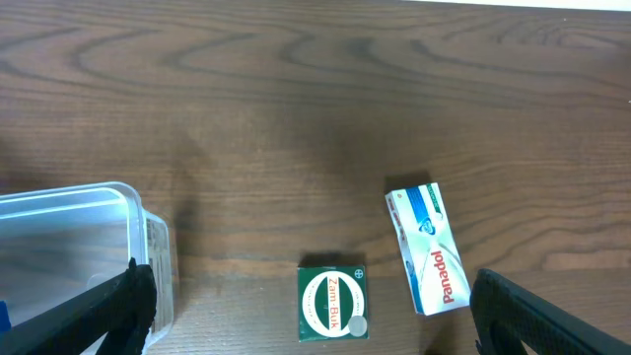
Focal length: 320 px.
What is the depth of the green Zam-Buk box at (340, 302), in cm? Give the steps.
Actual size ≈ 6.1 cm
Edges: (298, 304), (365, 302)
Size in pixels = √((365 − 298)² + (304 − 302)²) = 67 px
Depth = focal length × actual size ÷ size in pixels = 320 × 6.1 ÷ 67 = 29.1 cm
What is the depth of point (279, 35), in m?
0.389
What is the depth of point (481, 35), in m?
0.418
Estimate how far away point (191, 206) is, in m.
0.324
